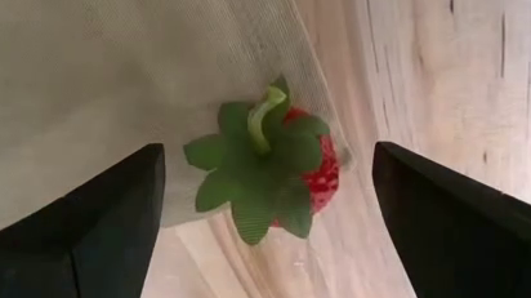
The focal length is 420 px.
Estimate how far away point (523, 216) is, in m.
0.067
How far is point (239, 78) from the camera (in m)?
0.121
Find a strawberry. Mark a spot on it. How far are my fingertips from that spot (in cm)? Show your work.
Where the fingertips would meet: at (273, 160), depth ≈ 10.9 cm
Strawberry: at (273, 165), depth ≈ 11.7 cm
Forward = object depth - fingertip depth = 11.7 - 10.9 = 0.8 cm
Right of the fingertips ≈ 0.1 cm
Down from the fingertips ≈ 0.3 cm
Straight-line distance = √(forward² + right² + down²) = √(0.8² + 0.1² + 0.3²) = 0.9 cm
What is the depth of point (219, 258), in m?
0.163
